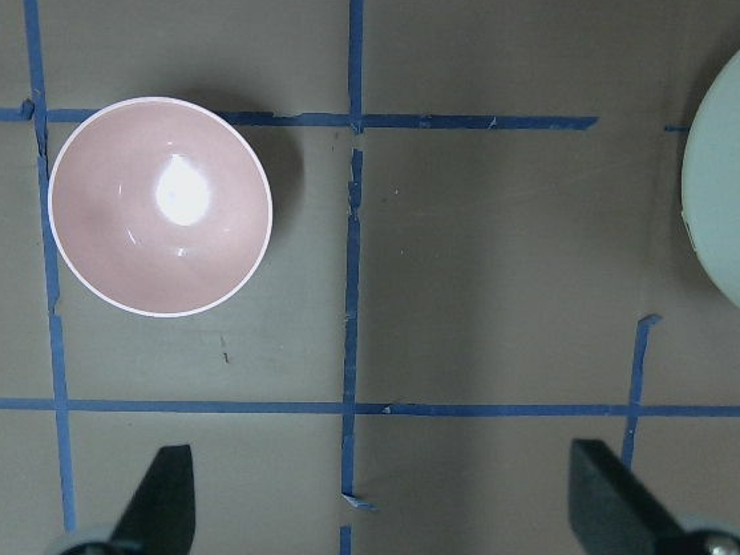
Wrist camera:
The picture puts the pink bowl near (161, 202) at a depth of 47.5 centimeters.
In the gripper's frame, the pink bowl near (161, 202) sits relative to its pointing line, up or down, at 5.2 centimeters up.
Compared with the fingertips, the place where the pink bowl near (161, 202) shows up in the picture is higher.
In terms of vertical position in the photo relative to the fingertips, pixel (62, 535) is further down.
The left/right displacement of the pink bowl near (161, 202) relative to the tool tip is 14.2 centimeters to the left.
